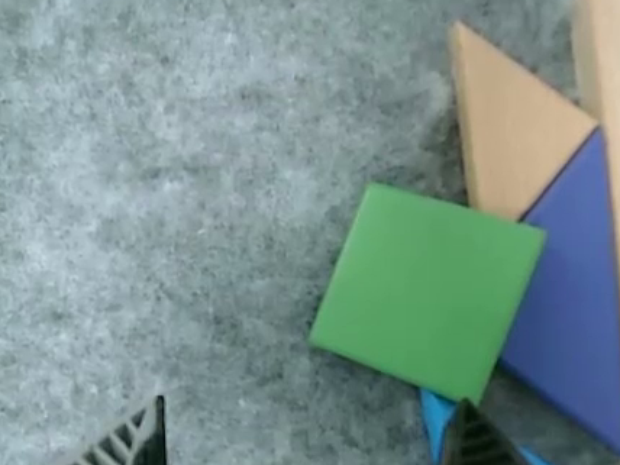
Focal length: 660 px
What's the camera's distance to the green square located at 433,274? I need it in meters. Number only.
0.125
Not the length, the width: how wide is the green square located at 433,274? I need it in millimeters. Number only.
34
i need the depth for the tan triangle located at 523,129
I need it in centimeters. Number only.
13.0
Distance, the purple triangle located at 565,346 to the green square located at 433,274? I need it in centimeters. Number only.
3.1
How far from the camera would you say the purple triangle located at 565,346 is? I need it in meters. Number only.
0.130
